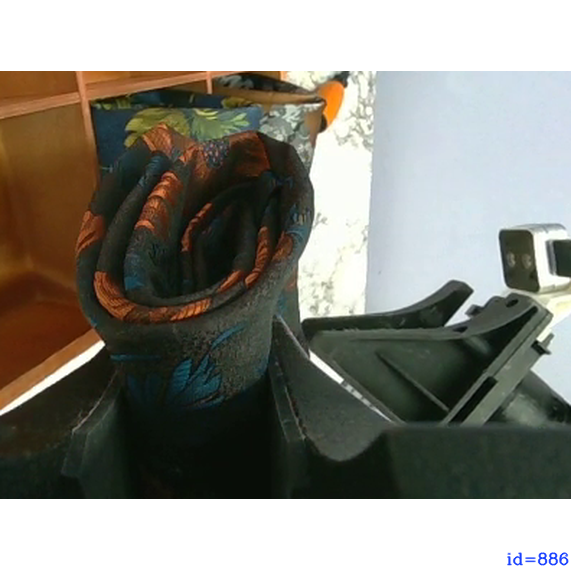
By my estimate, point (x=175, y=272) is 10.7 centimeters from the camera.
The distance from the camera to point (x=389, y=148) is 70.4 centimeters.
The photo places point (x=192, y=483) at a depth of 10.2 centimeters.
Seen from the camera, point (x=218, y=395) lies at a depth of 9.4 centimeters.
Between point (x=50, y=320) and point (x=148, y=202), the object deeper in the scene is point (x=50, y=320).
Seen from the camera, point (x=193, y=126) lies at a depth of 19.4 centimeters.
